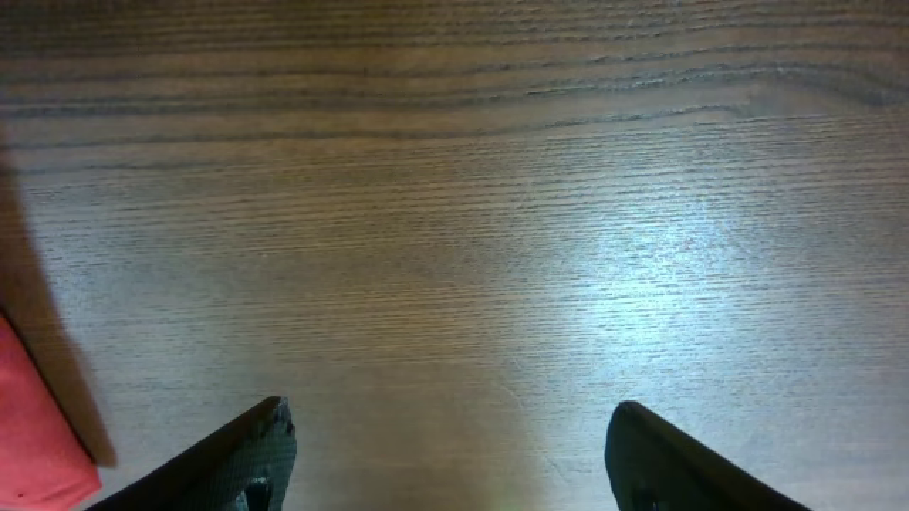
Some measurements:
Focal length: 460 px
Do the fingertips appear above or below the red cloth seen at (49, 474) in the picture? above
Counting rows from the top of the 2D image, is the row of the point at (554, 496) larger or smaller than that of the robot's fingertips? larger
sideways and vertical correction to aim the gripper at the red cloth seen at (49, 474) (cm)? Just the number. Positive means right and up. -19.8, -12.2
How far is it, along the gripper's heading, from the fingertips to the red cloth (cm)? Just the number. 8.7
